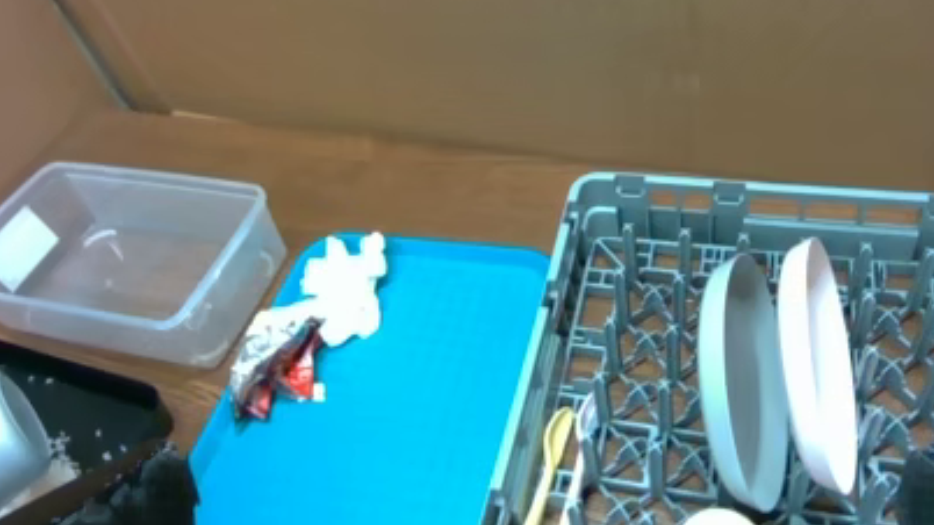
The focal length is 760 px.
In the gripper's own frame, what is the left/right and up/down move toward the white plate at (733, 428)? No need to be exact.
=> right by 0.12 m, down by 0.27 m
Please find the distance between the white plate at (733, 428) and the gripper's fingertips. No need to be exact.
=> about 0.43 m
